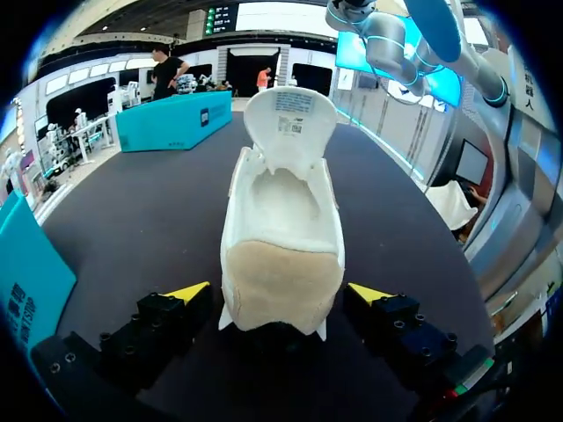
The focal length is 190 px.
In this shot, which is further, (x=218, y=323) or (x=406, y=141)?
(x=406, y=141)

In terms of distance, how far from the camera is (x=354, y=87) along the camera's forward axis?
486.3cm

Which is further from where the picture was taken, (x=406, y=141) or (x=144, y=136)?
(x=406, y=141)

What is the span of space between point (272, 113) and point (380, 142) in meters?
4.783

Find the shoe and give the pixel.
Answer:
(282, 211)

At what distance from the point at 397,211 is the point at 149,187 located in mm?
482

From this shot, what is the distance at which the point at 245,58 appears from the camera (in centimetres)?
487.8

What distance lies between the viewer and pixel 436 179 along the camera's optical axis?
1.359 meters

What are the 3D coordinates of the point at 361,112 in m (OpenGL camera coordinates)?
(2.591, 3.270, -4.883)

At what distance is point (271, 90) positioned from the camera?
0.412 feet

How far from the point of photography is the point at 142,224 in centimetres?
22.0

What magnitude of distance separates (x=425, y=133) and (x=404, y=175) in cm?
338.5

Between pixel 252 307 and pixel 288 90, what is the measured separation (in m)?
0.151

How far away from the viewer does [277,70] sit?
5356 mm

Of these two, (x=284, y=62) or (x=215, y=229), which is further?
(x=284, y=62)

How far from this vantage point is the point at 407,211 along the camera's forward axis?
1.039ft

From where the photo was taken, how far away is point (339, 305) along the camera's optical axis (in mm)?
168

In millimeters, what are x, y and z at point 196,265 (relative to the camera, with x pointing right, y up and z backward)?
(-93, -55, -188)
